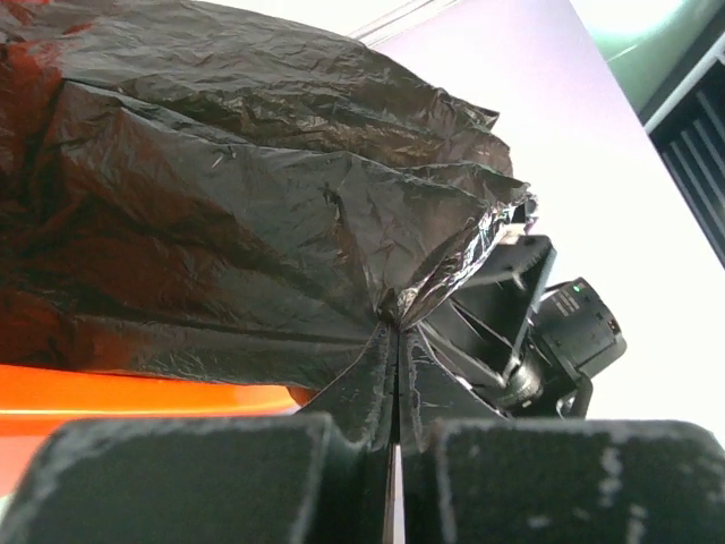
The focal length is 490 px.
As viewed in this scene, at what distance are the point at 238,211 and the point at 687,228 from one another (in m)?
0.819

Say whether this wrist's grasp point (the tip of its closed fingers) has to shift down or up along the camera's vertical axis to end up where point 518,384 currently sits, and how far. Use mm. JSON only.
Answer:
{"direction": "down", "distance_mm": 64}

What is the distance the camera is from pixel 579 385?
363 millimetres

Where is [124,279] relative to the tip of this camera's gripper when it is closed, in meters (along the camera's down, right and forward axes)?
(-0.015, -0.118, 0.078)

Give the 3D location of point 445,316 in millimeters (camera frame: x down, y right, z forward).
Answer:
(24, 45, 257)

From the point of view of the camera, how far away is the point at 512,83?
2.809ft

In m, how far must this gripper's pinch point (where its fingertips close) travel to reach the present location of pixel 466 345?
0.127

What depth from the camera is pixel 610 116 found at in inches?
32.01

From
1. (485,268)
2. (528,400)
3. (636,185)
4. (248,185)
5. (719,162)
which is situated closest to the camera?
(248,185)

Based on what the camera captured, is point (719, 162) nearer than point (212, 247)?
No

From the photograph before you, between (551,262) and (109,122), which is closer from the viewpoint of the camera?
(109,122)

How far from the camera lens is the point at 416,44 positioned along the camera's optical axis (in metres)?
0.904

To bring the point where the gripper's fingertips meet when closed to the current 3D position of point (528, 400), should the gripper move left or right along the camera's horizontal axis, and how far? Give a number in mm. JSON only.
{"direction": "right", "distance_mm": 117}

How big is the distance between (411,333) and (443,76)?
0.855 meters

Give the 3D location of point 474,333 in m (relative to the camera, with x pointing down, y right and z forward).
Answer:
(0.035, 0.063, 0.269)

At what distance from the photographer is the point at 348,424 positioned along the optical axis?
75mm

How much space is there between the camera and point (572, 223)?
31.70 inches

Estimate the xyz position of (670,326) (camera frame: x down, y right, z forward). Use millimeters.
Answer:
(90, 504, 752)

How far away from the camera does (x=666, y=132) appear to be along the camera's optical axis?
8.458 ft

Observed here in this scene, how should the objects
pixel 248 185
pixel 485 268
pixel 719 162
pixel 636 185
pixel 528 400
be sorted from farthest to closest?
pixel 719 162 > pixel 636 185 > pixel 528 400 > pixel 485 268 > pixel 248 185

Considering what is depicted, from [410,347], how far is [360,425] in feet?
0.150

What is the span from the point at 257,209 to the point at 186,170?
37mm

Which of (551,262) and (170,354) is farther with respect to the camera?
(551,262)

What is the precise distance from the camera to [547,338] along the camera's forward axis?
0.351 meters

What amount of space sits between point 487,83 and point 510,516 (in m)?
0.936

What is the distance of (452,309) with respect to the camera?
262 millimetres

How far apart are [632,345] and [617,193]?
25.7cm
